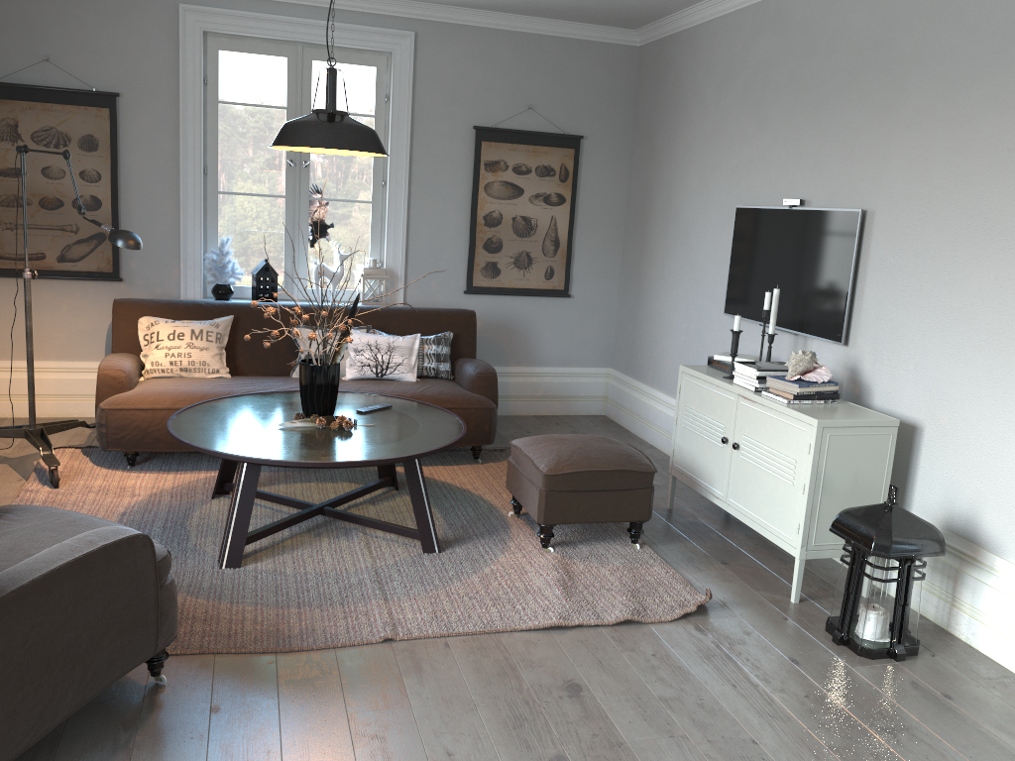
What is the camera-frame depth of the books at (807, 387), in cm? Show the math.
Edge pixels: (766, 385), (838, 389)
Actual span across the view ≈ 30.6 cm
Span in pixels = √((838 − 766)² + (389 − 385)²) = 72 px
Focal length ≈ 880 px
Distance = focal length × actual span ÷ span in pixels = 880 × 30.6 ÷ 72 = 374.0 cm
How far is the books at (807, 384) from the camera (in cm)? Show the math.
Edge pixels: (766, 382), (838, 387)
Actual span across the view ≈ 30.7 cm
Span in pixels = √((838 − 766)² + (387 − 382)²) = 72 px
Distance = focal length × actual span ÷ span in pixels = 880 × 30.7 ÷ 72 = 375.2 cm
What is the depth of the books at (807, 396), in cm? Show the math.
Edge pixels: (768, 392), (839, 395)
Actual span across the view ≈ 30.8 cm
Span in pixels = √((839 − 768)² + (395 − 392)²) = 71 px
Distance = focal length × actual span ÷ span in pixels = 880 × 30.8 ÷ 71 = 381.7 cm
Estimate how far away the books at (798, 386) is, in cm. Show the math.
Edge pixels: (766, 384), (838, 389)
Actual span across the view ≈ 30.7 cm
Span in pixels = √((838 − 766)² + (389 − 384)²) = 72 px
Distance = focal length × actual span ÷ span in pixels = 880 × 30.7 ÷ 72 = 375.2 cm
